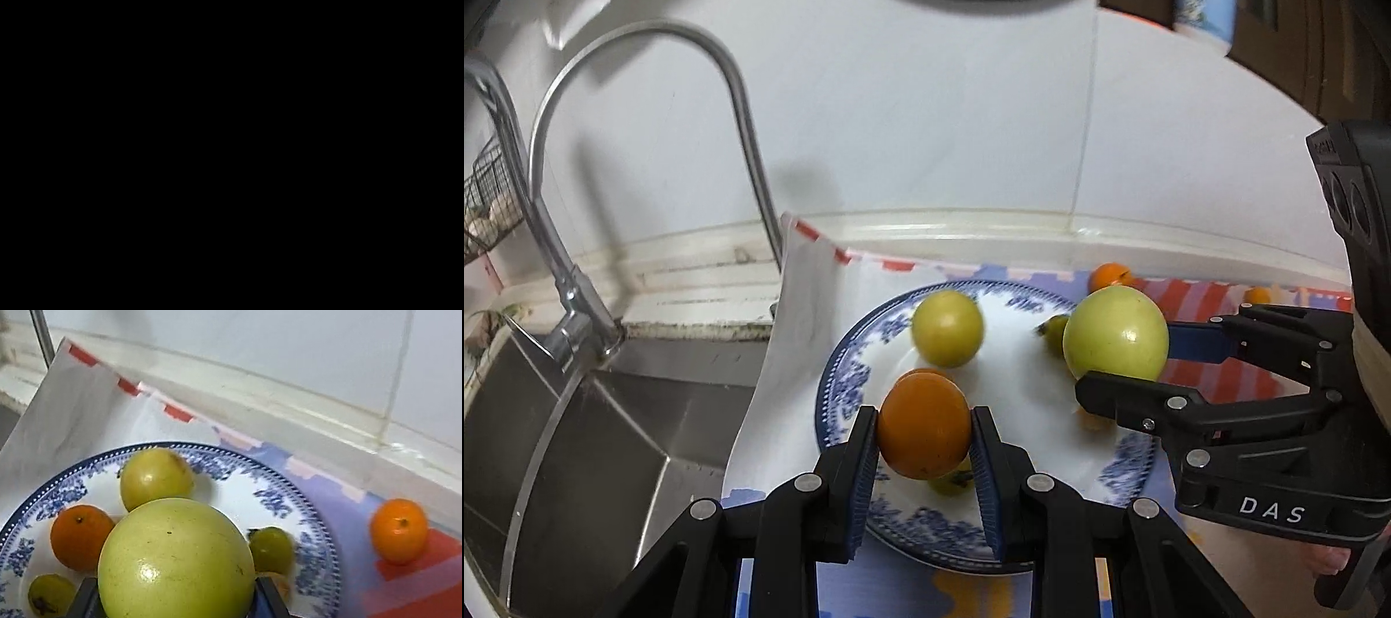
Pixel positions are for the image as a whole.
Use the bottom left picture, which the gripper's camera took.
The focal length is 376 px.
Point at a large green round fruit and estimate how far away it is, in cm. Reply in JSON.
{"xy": [176, 576], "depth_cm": 9.7}
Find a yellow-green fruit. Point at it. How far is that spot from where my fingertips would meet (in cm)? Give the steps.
Where the fingertips would meet: at (180, 588), depth ≈ 12.9 cm
Yellow-green fruit: at (156, 475), depth ≈ 22.5 cm
Ahead = object depth − fingertip depth = 22.5 − 12.9 = 9.6 cm
Right of the fingertips ≈ -1.3 cm
Down from the fingertips ≈ -4.2 cm
Distance = √(ahead² + right² + down²) = √(9.6² + (-1.3)² + (-4.2)²) = 10.6 cm
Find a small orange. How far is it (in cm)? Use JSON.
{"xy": [81, 535], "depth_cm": 21.2}
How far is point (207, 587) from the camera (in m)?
0.097
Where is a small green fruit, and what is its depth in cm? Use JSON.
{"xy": [50, 595], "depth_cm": 19.1}
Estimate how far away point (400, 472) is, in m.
0.217
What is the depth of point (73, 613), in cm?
9.7
